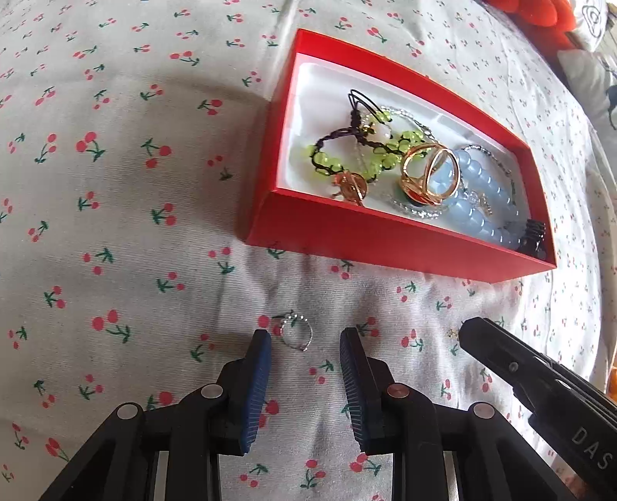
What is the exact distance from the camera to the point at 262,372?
9.6 cm

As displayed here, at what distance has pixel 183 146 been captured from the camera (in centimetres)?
12.1

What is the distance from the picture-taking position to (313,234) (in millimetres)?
113

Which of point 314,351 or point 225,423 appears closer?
point 225,423

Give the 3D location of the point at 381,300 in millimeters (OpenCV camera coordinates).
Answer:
(39, 23, 147)

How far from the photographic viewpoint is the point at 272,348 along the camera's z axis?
4.86 inches

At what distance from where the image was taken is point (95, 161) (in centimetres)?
10.2

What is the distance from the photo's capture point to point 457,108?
0.137 metres

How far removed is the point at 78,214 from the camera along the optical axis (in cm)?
9.8

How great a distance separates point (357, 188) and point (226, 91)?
98 millimetres

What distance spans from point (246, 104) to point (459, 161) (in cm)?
12.6

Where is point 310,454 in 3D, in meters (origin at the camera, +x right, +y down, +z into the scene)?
(0.000, 0.098, 0.116)

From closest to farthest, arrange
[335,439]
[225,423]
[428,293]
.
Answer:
[225,423] → [335,439] → [428,293]

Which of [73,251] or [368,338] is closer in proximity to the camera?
[73,251]

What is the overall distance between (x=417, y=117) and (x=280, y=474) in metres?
0.205

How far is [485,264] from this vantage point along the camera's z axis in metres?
0.137

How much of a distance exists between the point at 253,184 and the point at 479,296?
0.545 ft

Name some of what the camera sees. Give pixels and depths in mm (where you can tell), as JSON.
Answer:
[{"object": "green bead cord bracelet", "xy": [347, 153]}, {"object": "small silver ring", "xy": [295, 332]}, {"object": "cherry-print cloth", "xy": [115, 231], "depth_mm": 104}]
